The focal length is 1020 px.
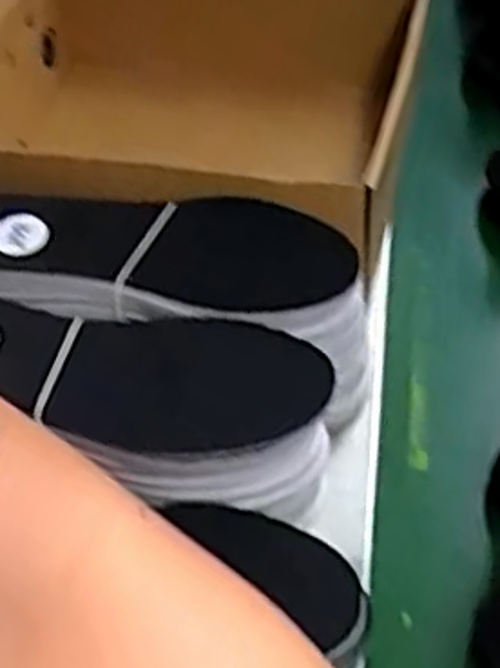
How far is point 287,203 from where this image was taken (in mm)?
513

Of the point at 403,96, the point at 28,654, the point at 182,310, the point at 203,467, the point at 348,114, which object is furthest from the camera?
the point at 348,114

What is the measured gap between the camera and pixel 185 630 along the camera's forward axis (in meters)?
0.278

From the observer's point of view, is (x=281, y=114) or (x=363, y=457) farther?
(x=281, y=114)

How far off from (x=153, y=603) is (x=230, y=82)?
1.618ft

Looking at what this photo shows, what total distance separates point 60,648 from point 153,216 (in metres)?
0.287

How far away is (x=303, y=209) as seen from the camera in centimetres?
50.7

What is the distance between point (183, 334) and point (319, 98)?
27.2 centimetres

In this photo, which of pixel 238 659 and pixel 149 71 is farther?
pixel 149 71

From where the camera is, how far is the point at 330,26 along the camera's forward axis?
2.108 feet

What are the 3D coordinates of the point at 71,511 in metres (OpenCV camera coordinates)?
(-0.048, 0.048, 0.280)

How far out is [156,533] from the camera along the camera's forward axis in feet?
0.975

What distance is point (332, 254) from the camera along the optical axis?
488 millimetres

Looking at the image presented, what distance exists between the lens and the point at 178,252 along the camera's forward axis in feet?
1.643

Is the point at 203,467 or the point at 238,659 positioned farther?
the point at 203,467

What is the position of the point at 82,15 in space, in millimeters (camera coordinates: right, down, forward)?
(-118, -225, 726)

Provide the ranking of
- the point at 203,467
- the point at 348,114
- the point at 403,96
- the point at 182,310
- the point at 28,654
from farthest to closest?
the point at 348,114
the point at 403,96
the point at 182,310
the point at 203,467
the point at 28,654

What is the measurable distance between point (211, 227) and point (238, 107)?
230 mm

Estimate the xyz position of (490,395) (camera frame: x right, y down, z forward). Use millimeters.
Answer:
(132, 34, 555)

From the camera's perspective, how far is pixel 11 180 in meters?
0.538

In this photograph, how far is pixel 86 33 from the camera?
73.2 centimetres

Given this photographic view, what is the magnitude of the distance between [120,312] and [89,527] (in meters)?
0.215
